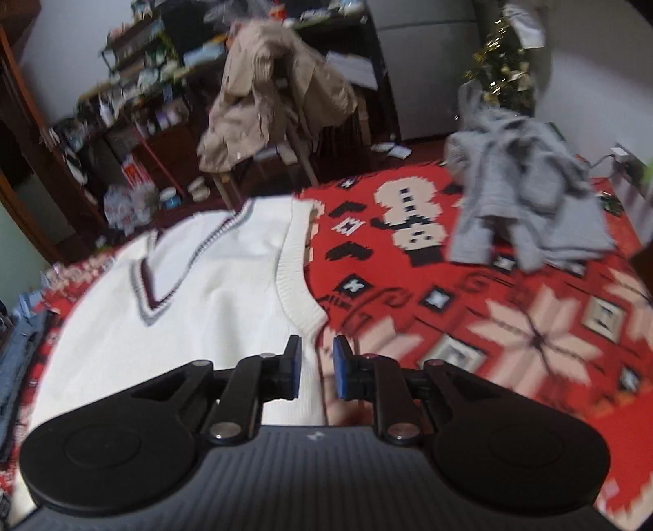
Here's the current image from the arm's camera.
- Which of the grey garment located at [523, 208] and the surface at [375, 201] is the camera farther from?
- The surface at [375, 201].
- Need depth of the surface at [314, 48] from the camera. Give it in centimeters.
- 107.2 centimeters.
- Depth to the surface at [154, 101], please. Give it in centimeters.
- 136.6 centimeters.
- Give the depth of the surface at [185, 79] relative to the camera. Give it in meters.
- 1.132 meters.
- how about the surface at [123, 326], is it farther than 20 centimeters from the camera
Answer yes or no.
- Yes.
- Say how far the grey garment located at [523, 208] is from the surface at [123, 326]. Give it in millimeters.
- 413 millimeters.
